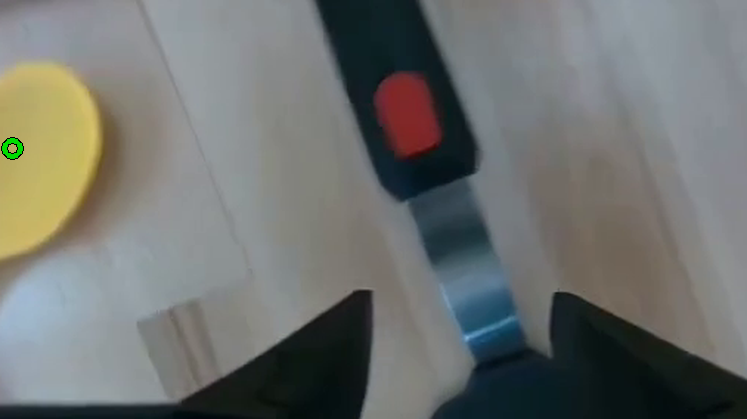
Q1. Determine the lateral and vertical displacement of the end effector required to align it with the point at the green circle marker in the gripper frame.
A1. 13 cm to the left and 3 cm up should do it.

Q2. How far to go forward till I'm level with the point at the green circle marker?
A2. I'd say 5 cm.

